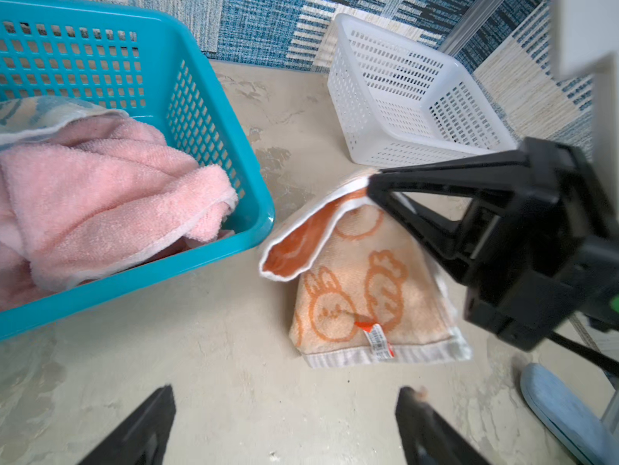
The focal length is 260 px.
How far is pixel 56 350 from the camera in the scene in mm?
195

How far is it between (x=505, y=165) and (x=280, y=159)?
29.5cm

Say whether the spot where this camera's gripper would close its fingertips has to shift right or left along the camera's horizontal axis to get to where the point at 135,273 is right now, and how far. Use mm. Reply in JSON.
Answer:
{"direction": "left", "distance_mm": 98}

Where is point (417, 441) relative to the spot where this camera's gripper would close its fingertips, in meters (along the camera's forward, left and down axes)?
(-0.013, -0.041, 0.009)

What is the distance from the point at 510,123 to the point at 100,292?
784mm

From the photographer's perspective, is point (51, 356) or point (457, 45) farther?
point (457, 45)

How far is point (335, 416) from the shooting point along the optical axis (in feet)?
0.913

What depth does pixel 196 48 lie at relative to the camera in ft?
0.840

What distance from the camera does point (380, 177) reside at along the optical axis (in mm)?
176

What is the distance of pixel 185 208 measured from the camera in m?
0.172

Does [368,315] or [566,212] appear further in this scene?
[368,315]

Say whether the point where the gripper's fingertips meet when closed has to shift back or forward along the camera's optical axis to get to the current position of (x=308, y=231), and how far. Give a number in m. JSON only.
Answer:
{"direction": "forward", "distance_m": 0.093}

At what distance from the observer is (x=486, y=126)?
1.818ft

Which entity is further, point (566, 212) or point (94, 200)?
point (94, 200)

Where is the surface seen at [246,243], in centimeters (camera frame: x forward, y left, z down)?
(19.4, 4.9, 0.8)

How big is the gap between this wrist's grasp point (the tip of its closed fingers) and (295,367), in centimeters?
20.2

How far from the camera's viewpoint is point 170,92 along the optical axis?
0.955ft

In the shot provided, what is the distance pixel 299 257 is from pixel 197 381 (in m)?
0.152

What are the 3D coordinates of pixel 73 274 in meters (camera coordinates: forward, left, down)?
(0.150, 0.147, 0.025)

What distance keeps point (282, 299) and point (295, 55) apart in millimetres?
462

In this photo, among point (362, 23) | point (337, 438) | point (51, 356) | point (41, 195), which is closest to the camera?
point (41, 195)

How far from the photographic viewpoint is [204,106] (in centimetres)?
24.9

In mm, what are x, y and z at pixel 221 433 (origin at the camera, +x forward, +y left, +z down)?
(227, 79, 165)

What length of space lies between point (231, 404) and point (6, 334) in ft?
0.577

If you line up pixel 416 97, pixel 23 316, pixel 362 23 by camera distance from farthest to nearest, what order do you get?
1. pixel 416 97
2. pixel 362 23
3. pixel 23 316

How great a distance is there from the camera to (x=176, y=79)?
276 mm

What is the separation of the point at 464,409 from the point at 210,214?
15.20 inches
